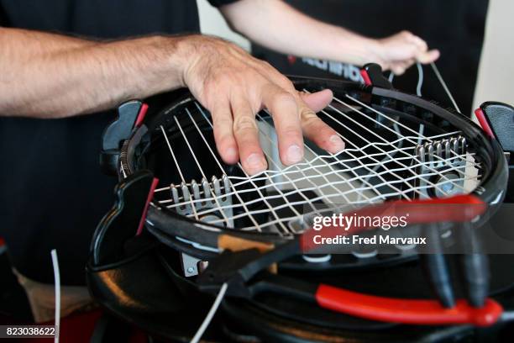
Estimate the camera's range to the racket head.
1) 141.9 cm
2) 88.5 cm
3) 55.2 cm
=> 3)
Estimate the camera's range to the point at (434, 234).
1) 9.2 cm
2) 23.0 cm
3) 36.5 cm
4) 14.6 cm
=> 3)
Estimate the camera's range to the point at (445, 34).
1) 32.5 cm
2) 74.7 cm
3) 21.5 cm
4) 49.3 cm
=> 2)
Estimate the camera's range to the point at (405, 245).
1) 39.2 cm
2) 24.5 cm
=> 1)
Estimate the camera's range to the point at (253, 160).
1) 47.2 cm
2) 74.0 cm
=> 1)
How far apart are the point at (445, 34) and the racket head at (351, 131) in real space, point to point?
1) 46.8 cm
2) 14.3 cm
3) 25.9 cm
=> 3)
